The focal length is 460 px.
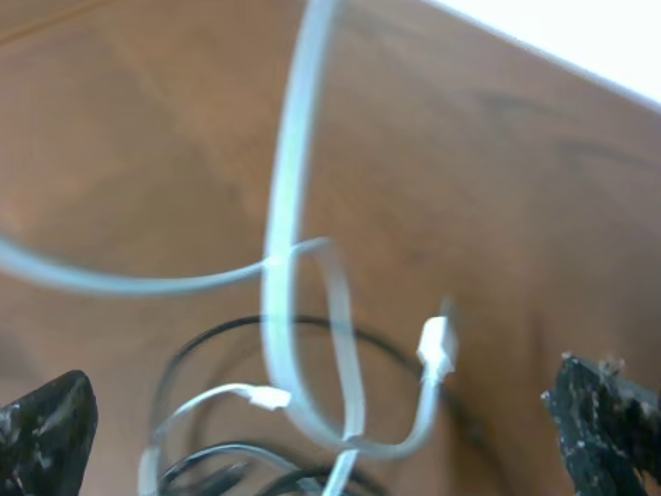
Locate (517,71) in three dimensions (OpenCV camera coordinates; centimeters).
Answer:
(18.8, -17.8, 46.6)

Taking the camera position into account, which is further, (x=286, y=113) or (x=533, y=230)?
(x=286, y=113)

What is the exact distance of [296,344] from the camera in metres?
0.306

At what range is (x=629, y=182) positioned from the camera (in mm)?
369

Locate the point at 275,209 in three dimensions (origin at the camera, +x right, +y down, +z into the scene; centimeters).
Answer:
(-4.6, -3.2, 37.9)

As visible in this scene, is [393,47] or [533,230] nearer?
[533,230]

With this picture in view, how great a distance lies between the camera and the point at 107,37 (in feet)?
1.903

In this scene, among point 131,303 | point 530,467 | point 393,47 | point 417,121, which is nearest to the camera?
point 530,467

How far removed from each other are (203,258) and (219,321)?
0.195 feet

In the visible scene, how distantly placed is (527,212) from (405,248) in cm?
10.1

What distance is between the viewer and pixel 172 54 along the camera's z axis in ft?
1.772

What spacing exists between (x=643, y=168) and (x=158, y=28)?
1.849 ft

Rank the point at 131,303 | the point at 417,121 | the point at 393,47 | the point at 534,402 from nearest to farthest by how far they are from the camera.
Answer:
the point at 534,402 < the point at 131,303 < the point at 417,121 < the point at 393,47

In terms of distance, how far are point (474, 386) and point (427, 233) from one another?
0.394 ft

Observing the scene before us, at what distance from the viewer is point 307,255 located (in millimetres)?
348

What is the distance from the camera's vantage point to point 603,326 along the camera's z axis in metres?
0.299

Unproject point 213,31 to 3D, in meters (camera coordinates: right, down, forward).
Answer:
(-0.147, -0.272, 0.565)

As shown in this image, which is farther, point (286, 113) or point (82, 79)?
point (82, 79)

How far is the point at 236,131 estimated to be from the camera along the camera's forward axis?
1.453ft

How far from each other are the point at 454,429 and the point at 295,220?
0.192 m

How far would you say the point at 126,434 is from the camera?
0.277m

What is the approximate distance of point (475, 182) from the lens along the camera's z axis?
0.380 meters

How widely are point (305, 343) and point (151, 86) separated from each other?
364 millimetres
